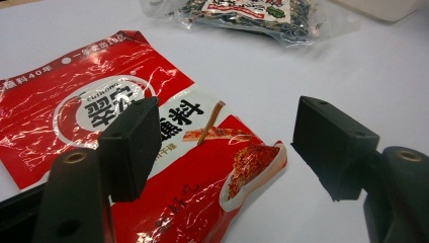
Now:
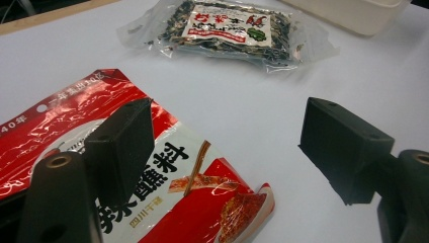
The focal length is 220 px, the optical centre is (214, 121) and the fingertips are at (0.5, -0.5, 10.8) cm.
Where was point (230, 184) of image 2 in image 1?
[243, 136]
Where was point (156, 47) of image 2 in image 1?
[176, 18]
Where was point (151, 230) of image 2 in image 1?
[165, 169]
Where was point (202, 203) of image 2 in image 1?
[216, 150]
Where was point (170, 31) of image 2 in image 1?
[190, 6]
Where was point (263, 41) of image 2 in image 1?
[282, 18]
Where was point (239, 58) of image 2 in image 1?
[257, 30]
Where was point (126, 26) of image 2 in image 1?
out of view
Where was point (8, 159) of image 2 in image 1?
[34, 101]
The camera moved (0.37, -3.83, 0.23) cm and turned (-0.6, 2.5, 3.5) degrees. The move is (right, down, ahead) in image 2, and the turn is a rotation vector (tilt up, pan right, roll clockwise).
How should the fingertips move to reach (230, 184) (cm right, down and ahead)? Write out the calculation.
Same point in image 1: (243, 136)
Lens distortion: small
Without the rotation = (243, 136) rotated by (0.6, -2.5, -3.5) degrees = (234, 132)
Parallax in y = 132 - 184 = -52 px
Pixels from centre = 132 - 121 = 11 px
Depth = (focal length * move down - pixels from centre * move ahead) / parallax = (220 * (-3.83) - 11 * 0.23) / (-52) = (-842.6 - 2.53) / (-52) = -845.13 / (-52) = 16.3 cm
Right of the camera = (x - centre x) * depth / focal length = (230 - 214) * 16.3 / 220 = 1.2 cm
Down from the camera = (y - centre y) * depth / focal length = (184 - 121) * 16.3 / 220 = 4.7 cm
From the fingertips = (right, down, depth) - fingertips = (1.2, 4.7, 16.3) - (0.5, -0.5, 10.8) = (0.7, 5.2, 5.5) cm
Would the fingertips close on that exact spot? no
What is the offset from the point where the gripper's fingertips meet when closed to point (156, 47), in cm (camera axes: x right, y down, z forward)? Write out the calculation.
Same point in image 1: (176, 18)
Lens distortion: small
Without the rotation = (176, 18) rotated by (0.6, -2.5, -3.5) degrees = (159, 17)
Parallax in y = 17 - 47 = -30 px
Pixels from centre = 17 - 121 = -104 px
Depth = (focal length * move down - pixels from centre * move ahead) / parallax = (220 * (-3.83) - (-104) * 0.23) / (-30) = (-842.6 - (-23.92)) / (-30) = -818.68 / (-30) = 27.3 cm
Right of the camera ~ -7.3 cm
Down from the camera ~ -9.3 cm
From the fingertips = (right, down, depth) - fingertips = (-7.3, -9.3, 27.3) - (0.5, -0.5, 10.8) = (-7.8, -8.8, 16.5) cm
Would the fingertips close on that exact spot? no
